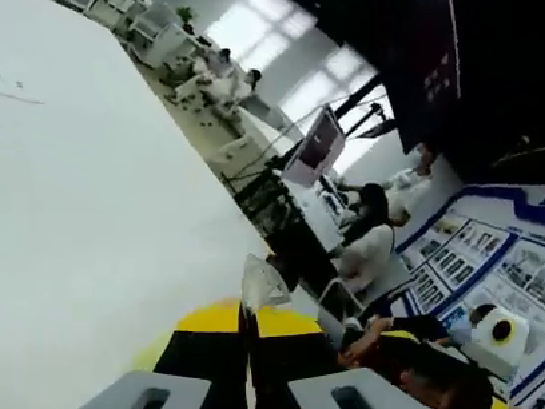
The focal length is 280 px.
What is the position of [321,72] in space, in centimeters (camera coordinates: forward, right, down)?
(458.6, 90.5, -229.8)

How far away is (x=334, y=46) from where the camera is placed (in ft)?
14.542

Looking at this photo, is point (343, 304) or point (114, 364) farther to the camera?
point (343, 304)

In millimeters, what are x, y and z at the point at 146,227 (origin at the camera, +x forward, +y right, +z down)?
(371, -176, 36)

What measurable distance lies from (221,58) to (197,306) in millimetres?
4411

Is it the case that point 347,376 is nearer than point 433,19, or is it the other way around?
point 347,376

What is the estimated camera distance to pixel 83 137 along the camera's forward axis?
0.362 m

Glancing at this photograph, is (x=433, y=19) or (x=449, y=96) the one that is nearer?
(x=433, y=19)

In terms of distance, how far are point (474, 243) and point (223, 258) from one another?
114.50 inches

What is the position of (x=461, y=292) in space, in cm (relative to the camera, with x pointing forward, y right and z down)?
(195.5, 162.5, 79.4)

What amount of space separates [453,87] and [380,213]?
98.4cm

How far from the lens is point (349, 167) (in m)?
4.563

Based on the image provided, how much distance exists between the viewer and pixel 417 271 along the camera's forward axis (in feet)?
10.003

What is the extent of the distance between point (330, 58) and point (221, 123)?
7.548 ft

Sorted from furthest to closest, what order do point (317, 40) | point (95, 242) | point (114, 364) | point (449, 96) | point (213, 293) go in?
point (317, 40) → point (449, 96) → point (213, 293) → point (95, 242) → point (114, 364)

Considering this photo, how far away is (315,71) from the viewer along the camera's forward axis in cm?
460.0

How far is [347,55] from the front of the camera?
14.483 feet

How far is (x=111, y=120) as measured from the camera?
0.460m

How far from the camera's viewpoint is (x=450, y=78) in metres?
0.799

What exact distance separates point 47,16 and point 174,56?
3922 millimetres

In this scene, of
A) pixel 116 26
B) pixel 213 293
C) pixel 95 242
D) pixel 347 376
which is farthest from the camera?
pixel 116 26

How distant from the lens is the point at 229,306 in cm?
10.6

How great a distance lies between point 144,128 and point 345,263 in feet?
4.522
